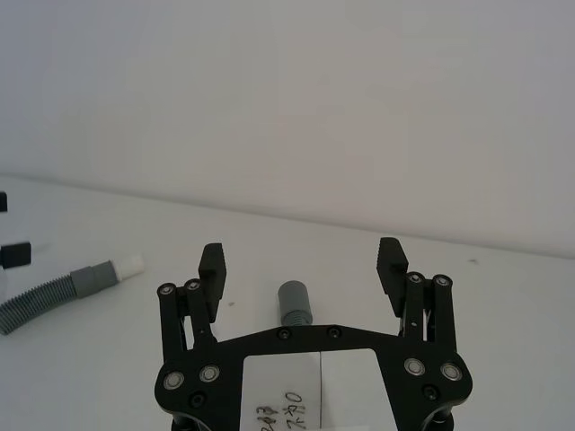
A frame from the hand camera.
- the spot at (314, 266) observed depth (cm): 37.0
- the spot at (145, 118) distance to camera (cm): 41.9
- depth to the spot at (351, 59) (cm): 33.6
